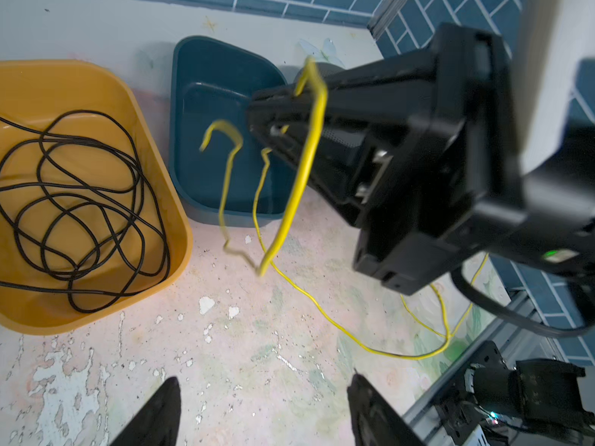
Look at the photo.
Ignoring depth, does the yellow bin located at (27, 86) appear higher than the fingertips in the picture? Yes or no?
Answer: yes
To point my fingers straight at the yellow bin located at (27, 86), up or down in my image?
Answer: up
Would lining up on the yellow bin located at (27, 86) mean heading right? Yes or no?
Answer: no
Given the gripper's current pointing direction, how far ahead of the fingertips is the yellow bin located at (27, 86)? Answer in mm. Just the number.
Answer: 243
